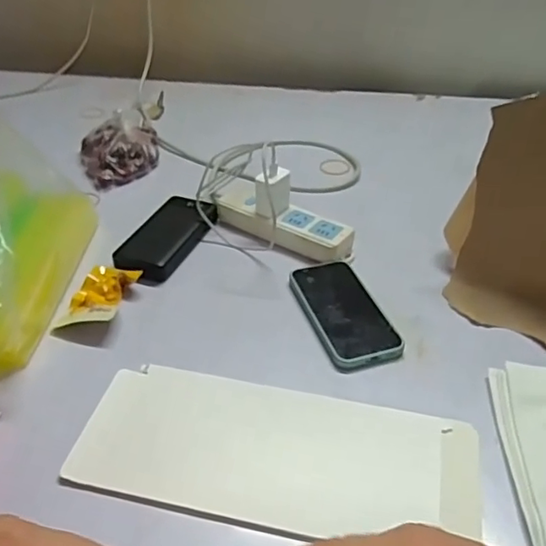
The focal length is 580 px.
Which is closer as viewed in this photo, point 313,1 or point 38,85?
point 38,85

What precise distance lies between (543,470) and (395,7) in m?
1.210

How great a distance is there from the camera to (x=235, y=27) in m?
1.451

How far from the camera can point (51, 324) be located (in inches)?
24.81

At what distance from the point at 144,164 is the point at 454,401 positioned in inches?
23.43

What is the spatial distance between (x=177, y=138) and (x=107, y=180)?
0.699ft

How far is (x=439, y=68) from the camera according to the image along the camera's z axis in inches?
55.03

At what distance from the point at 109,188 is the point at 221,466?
513 millimetres

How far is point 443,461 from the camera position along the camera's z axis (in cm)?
48.6

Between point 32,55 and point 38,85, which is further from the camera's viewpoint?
point 32,55

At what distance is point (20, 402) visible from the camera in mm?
546

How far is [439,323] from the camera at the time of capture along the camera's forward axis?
639 millimetres

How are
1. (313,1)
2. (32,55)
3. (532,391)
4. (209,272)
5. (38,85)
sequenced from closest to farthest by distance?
(532,391) → (209,272) → (38,85) → (313,1) → (32,55)

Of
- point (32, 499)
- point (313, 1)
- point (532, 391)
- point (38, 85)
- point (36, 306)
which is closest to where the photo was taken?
point (32, 499)

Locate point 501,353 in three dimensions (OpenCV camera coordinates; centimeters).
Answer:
(23.5, 8.3, 59.3)

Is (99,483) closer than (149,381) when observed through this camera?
Yes

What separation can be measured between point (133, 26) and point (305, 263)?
84.8 cm

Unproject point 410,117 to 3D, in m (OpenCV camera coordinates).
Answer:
(0.255, -0.289, 1.067)

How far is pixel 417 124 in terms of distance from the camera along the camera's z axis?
40.68 inches

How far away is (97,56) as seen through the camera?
49.94 inches

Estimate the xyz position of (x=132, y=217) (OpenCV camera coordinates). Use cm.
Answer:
(-21.1, -8.3, 86.4)

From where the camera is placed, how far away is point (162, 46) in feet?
4.731

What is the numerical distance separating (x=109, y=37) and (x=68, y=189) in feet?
2.117
